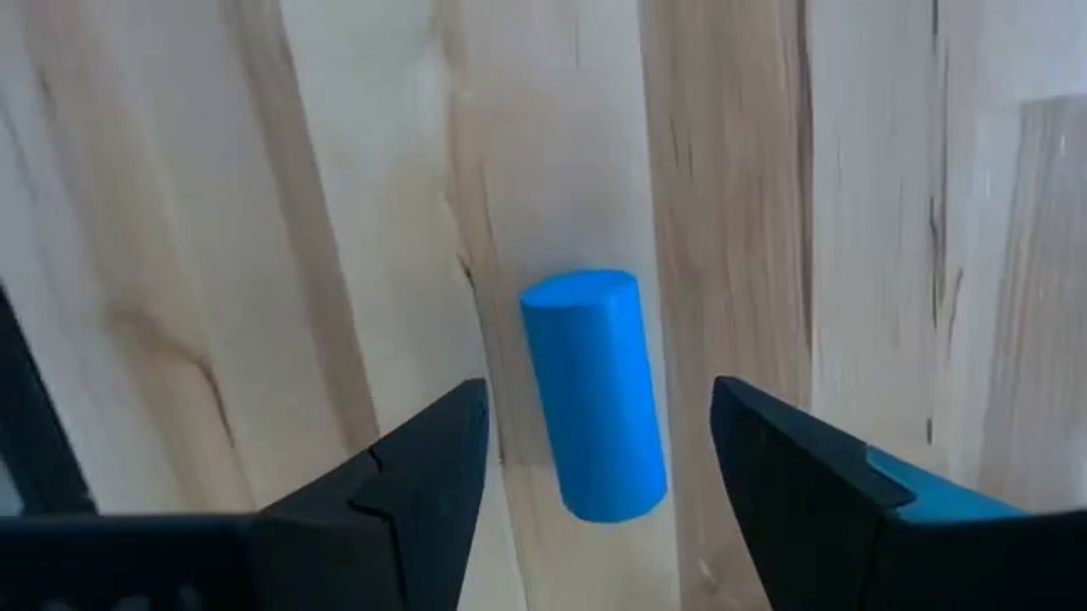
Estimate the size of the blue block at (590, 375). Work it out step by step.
True size ≈ 6.8 cm
Opposite edges: (575, 272), (613, 522)
Size in pixels = √((613 - 575)² + (522 - 272)²) = 253 px
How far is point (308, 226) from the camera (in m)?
0.150
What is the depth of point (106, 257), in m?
0.152
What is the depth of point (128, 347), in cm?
15.9
